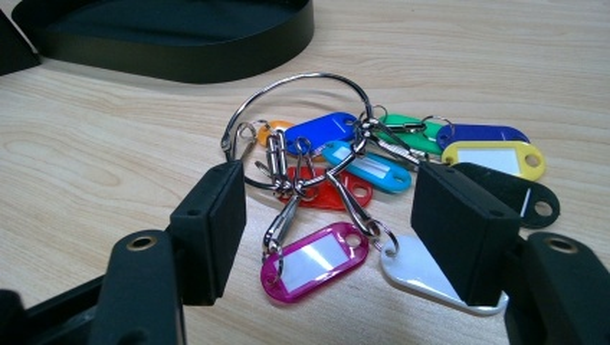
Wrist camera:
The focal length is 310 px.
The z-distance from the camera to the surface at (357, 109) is 19.7 centimetres.
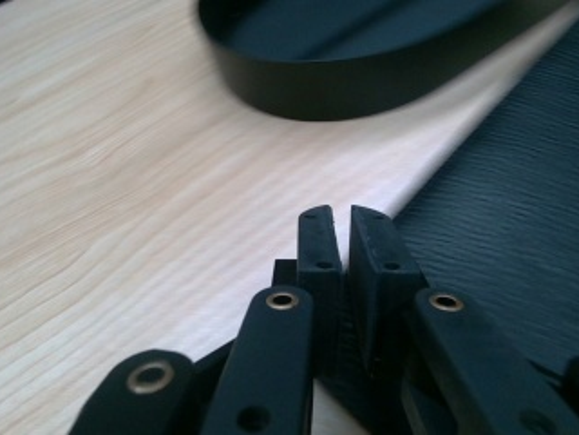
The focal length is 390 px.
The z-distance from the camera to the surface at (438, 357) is 6.0 centimetres.
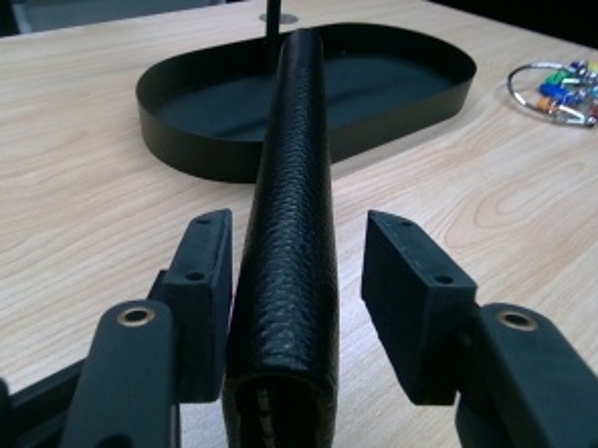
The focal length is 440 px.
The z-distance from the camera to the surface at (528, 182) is 30.5 centimetres.
